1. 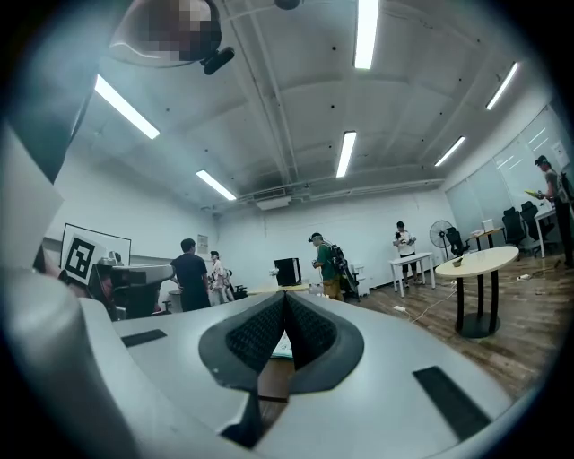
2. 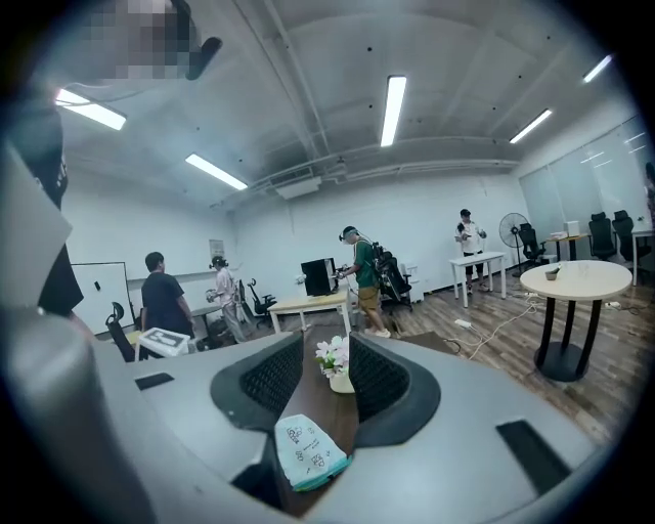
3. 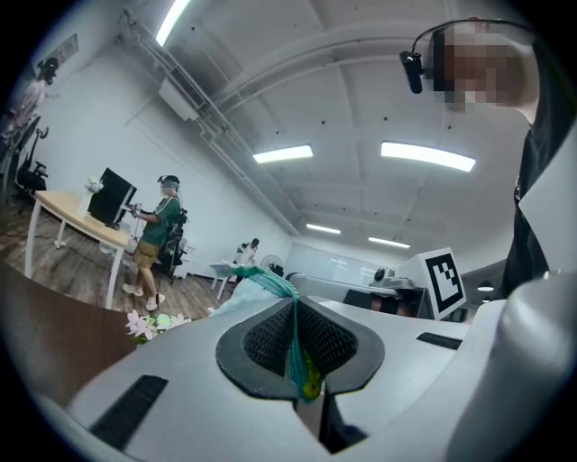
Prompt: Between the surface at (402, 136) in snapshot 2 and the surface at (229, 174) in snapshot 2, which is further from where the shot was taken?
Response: the surface at (402, 136) in snapshot 2

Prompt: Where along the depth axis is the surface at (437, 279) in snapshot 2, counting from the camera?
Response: It's 302cm away.

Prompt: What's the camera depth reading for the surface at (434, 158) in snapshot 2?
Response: Looks like 289cm.

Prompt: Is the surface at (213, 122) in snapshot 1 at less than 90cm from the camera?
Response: no

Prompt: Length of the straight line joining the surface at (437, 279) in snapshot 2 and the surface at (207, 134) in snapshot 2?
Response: My estimate is 516cm.

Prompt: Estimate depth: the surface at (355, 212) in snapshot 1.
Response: The surface at (355, 212) in snapshot 1 sits about 374cm away.

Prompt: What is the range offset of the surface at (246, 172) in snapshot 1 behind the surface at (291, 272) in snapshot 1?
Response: Something like 100cm.

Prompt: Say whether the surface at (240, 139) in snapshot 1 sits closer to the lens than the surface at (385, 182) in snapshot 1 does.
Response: yes

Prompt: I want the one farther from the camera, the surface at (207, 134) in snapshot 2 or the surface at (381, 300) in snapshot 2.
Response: The surface at (381, 300) in snapshot 2, it's more distant.

